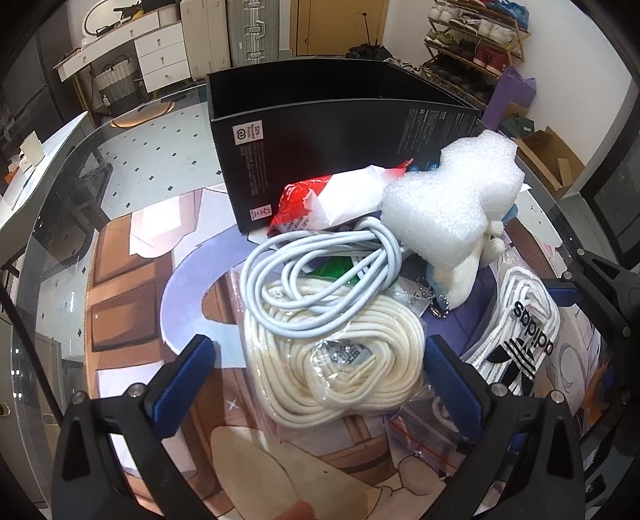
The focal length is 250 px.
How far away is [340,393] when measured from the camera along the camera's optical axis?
3.38 inches

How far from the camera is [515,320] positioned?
0.10 m

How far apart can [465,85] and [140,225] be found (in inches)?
67.80

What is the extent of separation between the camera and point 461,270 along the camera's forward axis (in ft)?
0.38

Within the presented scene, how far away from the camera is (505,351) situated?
0.09 meters

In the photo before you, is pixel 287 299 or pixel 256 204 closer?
pixel 287 299

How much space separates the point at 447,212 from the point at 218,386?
0.13 meters

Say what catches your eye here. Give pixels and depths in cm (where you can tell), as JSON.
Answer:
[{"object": "open black box", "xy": [320, 119], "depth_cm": 9.8}, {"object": "coiled pale grey cable", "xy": [320, 272]}, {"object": "glass counter", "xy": [52, 208]}, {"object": "shoe rack", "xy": [475, 36]}, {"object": "red-and-white packet", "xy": [331, 196], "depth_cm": 10.2}]

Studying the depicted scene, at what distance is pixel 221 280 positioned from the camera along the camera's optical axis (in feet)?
0.43

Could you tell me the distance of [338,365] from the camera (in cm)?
9.1

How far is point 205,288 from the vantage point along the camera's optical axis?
5.02 inches

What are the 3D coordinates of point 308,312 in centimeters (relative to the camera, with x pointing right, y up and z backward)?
(-0.4, -1.8, -9.7)

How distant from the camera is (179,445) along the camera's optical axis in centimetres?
8.4

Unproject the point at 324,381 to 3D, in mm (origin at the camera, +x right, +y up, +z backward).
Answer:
(2, -45, -88)

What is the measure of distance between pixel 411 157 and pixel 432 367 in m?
0.13

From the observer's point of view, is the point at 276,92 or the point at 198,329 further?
the point at 276,92

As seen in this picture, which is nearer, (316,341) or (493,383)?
(493,383)

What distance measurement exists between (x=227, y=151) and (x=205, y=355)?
9.1cm
